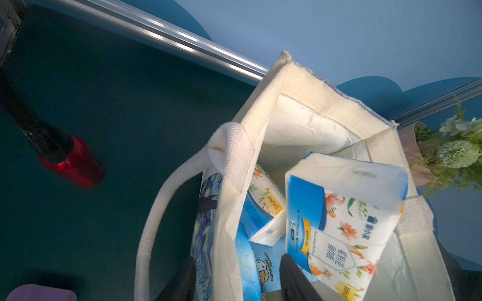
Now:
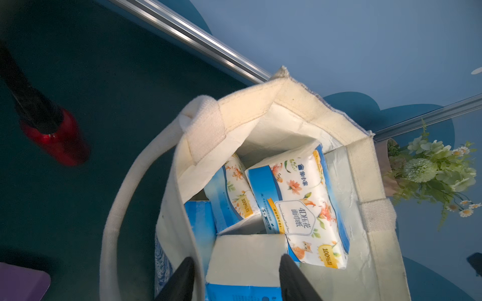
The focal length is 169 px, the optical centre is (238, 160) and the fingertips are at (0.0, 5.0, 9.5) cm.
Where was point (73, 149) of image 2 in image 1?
[88, 171]
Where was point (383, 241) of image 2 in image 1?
[419, 245]
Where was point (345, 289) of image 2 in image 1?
[376, 297]
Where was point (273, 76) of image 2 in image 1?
[276, 66]
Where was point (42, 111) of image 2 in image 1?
[50, 142]
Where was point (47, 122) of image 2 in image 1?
[56, 152]
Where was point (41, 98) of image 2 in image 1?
[48, 130]
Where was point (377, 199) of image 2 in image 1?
[408, 198]
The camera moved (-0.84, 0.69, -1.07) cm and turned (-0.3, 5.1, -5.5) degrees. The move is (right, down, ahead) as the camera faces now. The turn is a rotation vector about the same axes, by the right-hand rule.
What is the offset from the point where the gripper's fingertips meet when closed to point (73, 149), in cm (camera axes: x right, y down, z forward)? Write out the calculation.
Same point in image 1: (88, 171)
Lens distortion: small
With the camera's turn undone = (88, 171) rotated by (0.3, -5.1, 5.5) degrees = (58, 155)
Disparity in x = 58 - 73 = -15 px
Pixels from centre = 58 - 238 = -180 px
Depth = (focal length * move right - pixels from centre * move ahead) / disparity = (169 * (-0.84) - (-180) * (-1.07)) / (-15) = (-141.96 - 192.6) / (-15) = -334.56 / (-15) = 22.3 cm
Right of the camera = (x - centre x) * depth / focal length = (73 - 238) * 22.3 / 169 = -21.8 cm
Down from the camera = (y - centre y) * depth / focal length = (149 - 160) * 22.3 / 169 = -1.5 cm
From the fingertips = (right, down, depth) - fingertips = (-21.8, -1.5, 22.3) - (0.0, 5.0, 9.5) = (-21.8, -6.5, 12.8) cm
Between the fingers? no
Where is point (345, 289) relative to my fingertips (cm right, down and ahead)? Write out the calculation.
Same point in image 1: (376, 297)
Lens distortion: small, but non-square pixels can throw off triangulation
Depth by eye ≈ 23.6 cm
Right of the camera ≈ 15.0 cm
Down from the camera ≈ 16.9 cm
From the fingertips = (right, down, depth) - fingertips = (15.0, 16.9, 23.6) - (0.0, 5.0, 9.5) = (15.0, 11.9, 14.1) cm
Between the fingers? no
